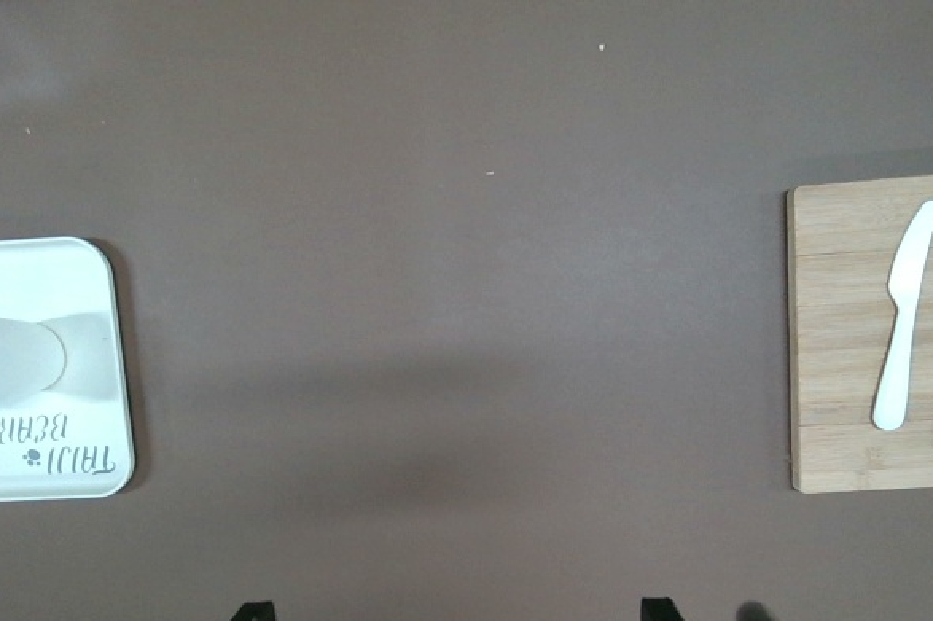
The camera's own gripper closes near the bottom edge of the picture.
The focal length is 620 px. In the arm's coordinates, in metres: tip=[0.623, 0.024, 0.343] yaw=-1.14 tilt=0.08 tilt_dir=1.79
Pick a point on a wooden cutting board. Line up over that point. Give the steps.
Wooden cutting board: at (847, 226)
Spot straight below the gripper: (515, 416)
Offset right in the picture ≈ 0.253 m
Offset up in the picture ≈ 0.145 m
Picture right, in the arm's axes = (cos(yaw), sin(yaw)) = (cos(-1.14), sin(-1.14)) = (0.418, -0.909)
Picture up, in the arm's axes = (-sin(yaw), cos(yaw)) = (0.909, 0.418)
Move = offset right * picture right + offset up * picture up = 0.253 * (0.418, -0.909) + 0.145 * (0.909, 0.418) = (0.238, -0.169) m
Goal = tip + move = (0.623, 0.024) + (0.238, -0.169) = (0.861, -0.145) m
Distance to move = sqrt(0.238^2 + (-0.169)^2) = 0.292 m
Lined up already (within 0.02 m)? 0.292 >= 0.02, so no
